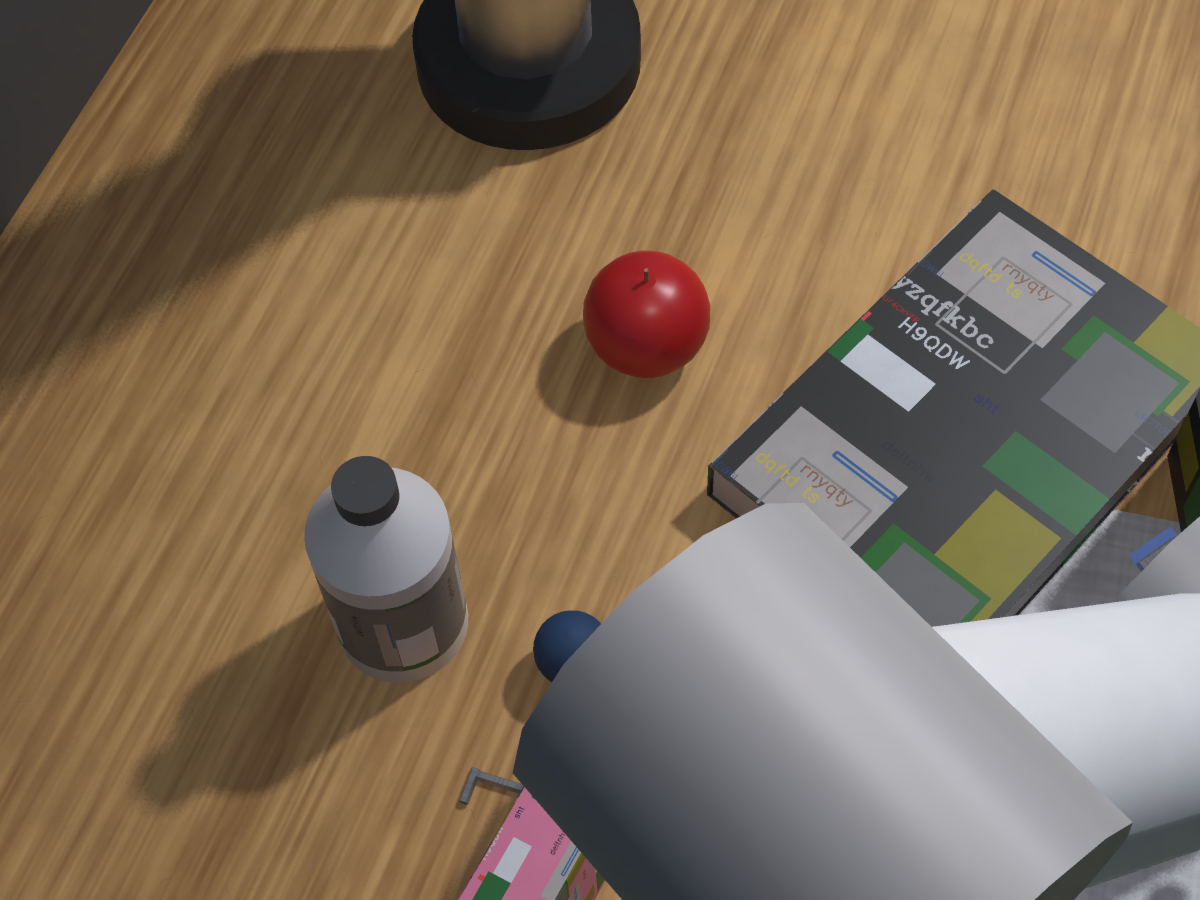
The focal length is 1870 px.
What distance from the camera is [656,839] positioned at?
1.453 ft

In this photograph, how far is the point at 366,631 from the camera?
920 millimetres

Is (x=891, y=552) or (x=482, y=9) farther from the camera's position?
(x=482, y=9)

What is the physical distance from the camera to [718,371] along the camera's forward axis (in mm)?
1063

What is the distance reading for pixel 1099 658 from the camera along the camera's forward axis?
52.4 centimetres

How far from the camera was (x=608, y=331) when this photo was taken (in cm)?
101.8

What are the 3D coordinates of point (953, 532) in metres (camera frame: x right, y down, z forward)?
(0.183, 0.043, 0.970)

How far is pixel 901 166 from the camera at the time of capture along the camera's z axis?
1.131 metres

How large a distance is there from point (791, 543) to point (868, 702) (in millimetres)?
49

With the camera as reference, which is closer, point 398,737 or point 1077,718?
point 1077,718

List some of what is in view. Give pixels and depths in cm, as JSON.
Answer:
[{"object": "book", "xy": [976, 417], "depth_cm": 100.3}]

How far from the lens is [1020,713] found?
1.516ft

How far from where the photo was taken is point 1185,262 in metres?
1.091

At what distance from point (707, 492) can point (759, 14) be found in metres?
0.349

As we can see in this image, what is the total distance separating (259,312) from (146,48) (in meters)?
0.222

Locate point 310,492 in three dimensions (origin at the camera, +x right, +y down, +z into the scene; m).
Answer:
(-0.159, 0.023, 1.032)

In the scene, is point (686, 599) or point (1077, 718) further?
point (1077, 718)

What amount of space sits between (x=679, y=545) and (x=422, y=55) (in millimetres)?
352
